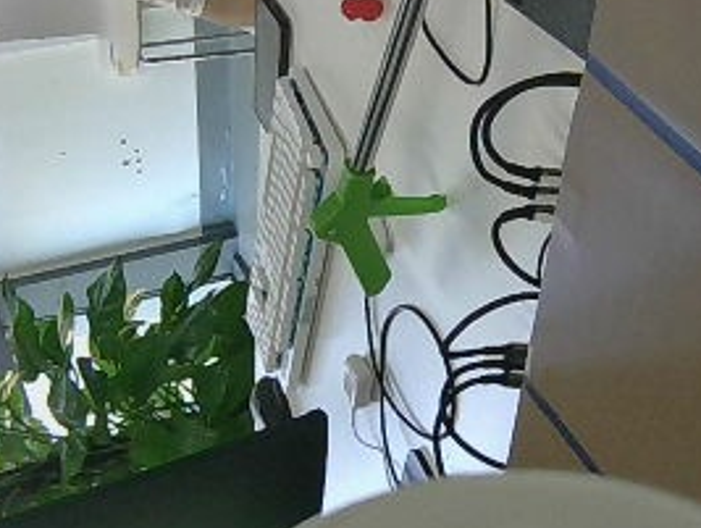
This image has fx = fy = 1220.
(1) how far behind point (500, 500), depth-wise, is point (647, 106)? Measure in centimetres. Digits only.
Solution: 46.4
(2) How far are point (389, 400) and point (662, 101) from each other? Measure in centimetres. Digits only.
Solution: 67.2
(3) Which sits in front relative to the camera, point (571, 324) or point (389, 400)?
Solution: point (571, 324)
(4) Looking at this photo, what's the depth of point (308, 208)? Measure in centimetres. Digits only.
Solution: 126.5
